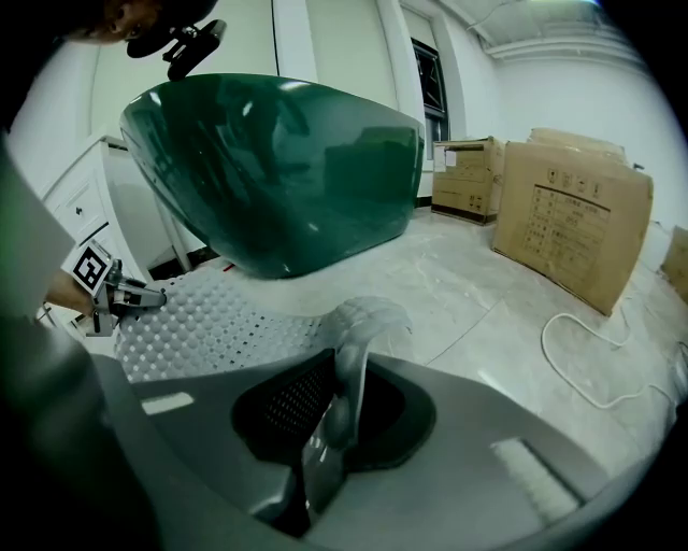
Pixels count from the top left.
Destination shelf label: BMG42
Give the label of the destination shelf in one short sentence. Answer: The destination shelf label is BMG42.
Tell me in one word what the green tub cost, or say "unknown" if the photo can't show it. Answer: Unknown
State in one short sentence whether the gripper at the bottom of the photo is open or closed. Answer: The gripper is closed on the bumpy mat.
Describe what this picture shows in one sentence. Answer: A fisheye view from a gripper shows a grey bumpy mat held near a glossy dark green tub, with cardboard boxes and a white cord on a pale floor.
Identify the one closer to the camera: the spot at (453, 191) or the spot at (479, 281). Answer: the spot at (479, 281)
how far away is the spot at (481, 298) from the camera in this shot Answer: 34.6 centimetres
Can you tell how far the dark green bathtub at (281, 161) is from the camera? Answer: 32.1 centimetres
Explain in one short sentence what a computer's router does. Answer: A router passes data between a local network and other networks, such as the internet.
